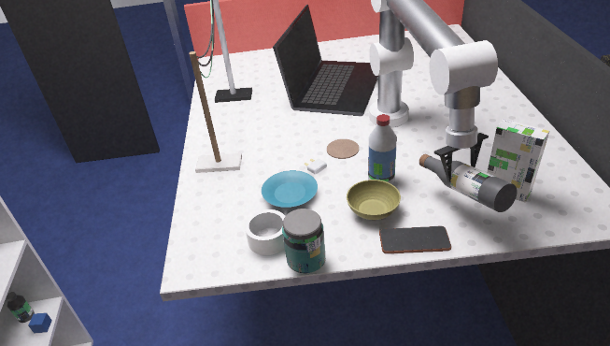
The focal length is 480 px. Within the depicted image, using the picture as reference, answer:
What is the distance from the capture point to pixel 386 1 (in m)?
1.166

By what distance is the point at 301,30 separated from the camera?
1.559 m

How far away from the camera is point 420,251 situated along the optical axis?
1.006 m

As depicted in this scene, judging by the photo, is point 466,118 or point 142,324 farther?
point 142,324

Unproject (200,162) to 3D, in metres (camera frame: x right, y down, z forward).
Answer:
(-0.287, -0.029, 1.299)

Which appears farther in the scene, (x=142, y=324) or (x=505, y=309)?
(x=142, y=324)

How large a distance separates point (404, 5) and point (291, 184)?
490 mm

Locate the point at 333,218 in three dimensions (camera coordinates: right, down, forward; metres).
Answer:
(0.065, 0.105, 1.109)

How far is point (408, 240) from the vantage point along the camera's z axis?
102.7 cm

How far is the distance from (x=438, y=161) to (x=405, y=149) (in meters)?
0.225

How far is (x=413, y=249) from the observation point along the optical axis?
3.306ft

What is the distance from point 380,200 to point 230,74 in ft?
2.283

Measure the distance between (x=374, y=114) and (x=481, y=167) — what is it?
33.3 centimetres

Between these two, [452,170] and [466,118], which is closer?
[466,118]

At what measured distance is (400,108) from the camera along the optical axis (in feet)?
4.551

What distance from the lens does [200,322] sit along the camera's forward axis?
6.258 feet

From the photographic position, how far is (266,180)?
120.6cm

